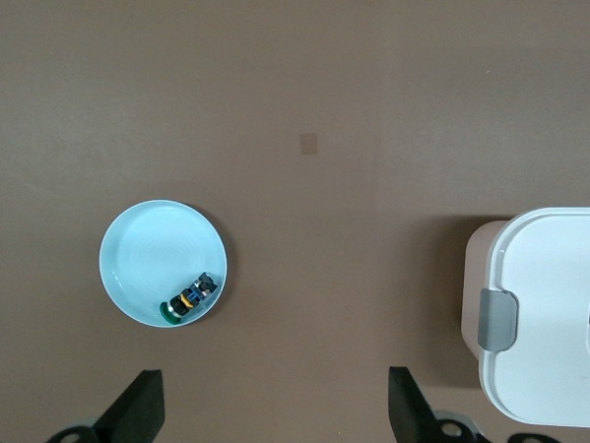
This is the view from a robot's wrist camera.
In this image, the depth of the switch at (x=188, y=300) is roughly 52.8 cm.
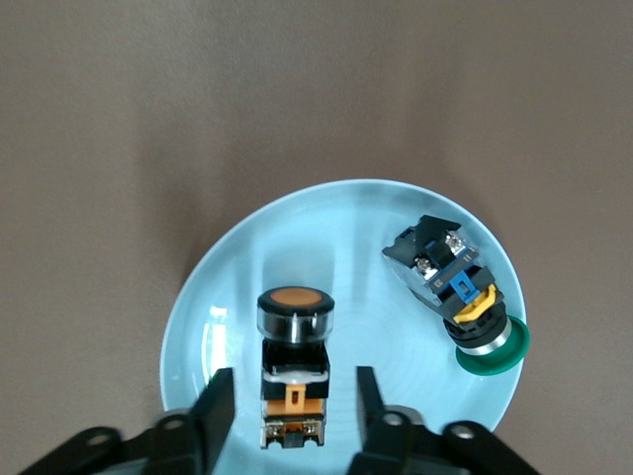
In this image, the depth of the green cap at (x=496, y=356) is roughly 18.6 cm.
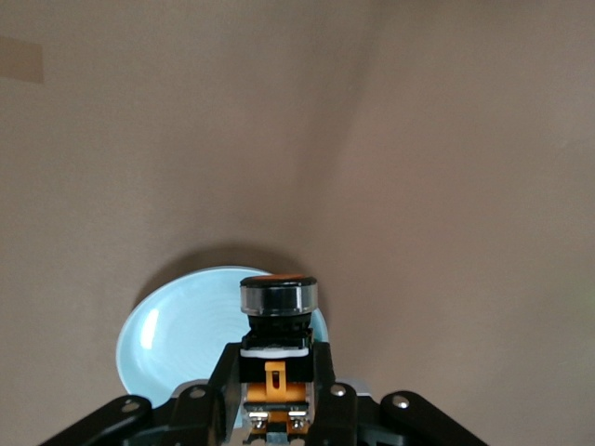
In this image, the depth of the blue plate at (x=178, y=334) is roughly 32.5 cm.
